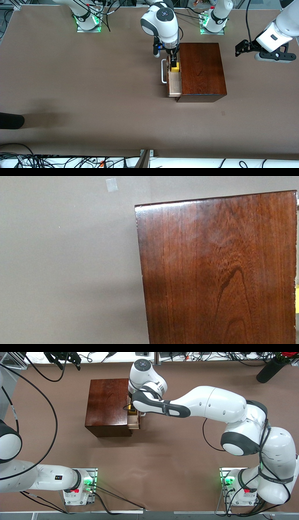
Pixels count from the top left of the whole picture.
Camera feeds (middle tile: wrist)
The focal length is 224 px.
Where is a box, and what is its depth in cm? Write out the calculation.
Pixel: (216, 288)
Opposite edges: (145, 301), (295, 287)
Span in the image = √((295 − 145)² + (301 − 287)²) = 151 px
Real span ≈ 25.5 cm
Depth = focal length × real span ÷ span in the image = 224 × 25.5 ÷ 151 = 37.8 cm
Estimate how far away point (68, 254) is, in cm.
56.7
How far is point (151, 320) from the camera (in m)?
0.38
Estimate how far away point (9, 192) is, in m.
0.54
